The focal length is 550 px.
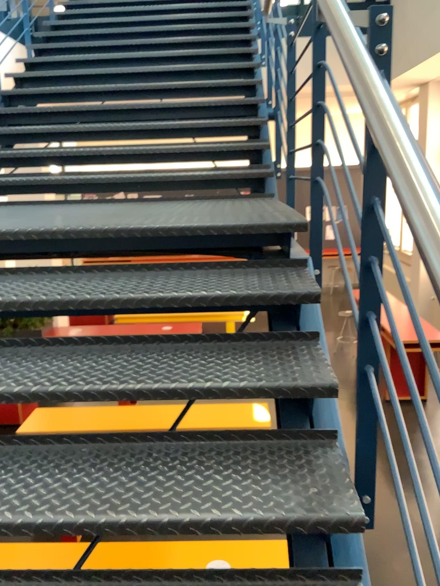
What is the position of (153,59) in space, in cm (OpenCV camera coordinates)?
(-61, -212, 501)

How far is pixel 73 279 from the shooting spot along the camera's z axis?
171 cm

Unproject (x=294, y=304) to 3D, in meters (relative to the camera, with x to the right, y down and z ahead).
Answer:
(0.23, 0.04, 1.73)

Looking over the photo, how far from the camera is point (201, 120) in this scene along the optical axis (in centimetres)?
401

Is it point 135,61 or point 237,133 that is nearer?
point 237,133

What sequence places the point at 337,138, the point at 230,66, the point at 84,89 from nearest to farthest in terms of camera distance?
the point at 337,138, the point at 84,89, the point at 230,66

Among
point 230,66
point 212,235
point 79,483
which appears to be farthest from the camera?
point 230,66

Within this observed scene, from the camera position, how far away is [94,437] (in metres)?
1.45

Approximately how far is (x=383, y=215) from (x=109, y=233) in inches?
40.1

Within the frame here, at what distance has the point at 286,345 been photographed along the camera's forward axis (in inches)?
63.9

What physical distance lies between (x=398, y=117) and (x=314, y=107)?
4.97 feet

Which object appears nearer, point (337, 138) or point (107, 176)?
point (337, 138)

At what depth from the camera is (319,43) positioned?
6.53 ft

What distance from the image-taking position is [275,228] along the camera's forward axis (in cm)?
190

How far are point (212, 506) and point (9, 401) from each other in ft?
1.99

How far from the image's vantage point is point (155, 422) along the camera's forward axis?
151 centimetres

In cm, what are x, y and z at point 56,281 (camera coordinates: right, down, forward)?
(-51, -3, 170)

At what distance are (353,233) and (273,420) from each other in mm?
552

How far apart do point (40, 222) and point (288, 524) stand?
1.41 m

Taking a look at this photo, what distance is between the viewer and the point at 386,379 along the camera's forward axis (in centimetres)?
119

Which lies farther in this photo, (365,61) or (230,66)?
(230,66)

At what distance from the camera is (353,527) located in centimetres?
112

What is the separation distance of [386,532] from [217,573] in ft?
10.4
